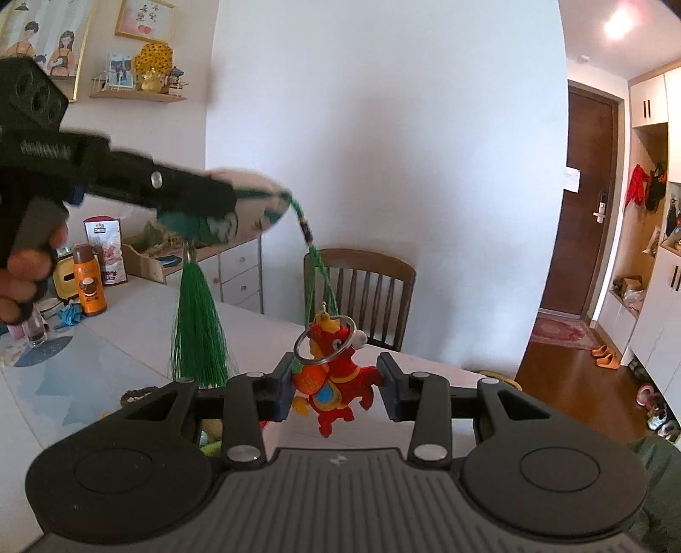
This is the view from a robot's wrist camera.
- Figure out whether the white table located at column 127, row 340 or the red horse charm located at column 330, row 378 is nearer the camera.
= red horse charm
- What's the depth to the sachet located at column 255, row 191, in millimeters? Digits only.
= 151
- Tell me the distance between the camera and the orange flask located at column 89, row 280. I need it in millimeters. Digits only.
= 662
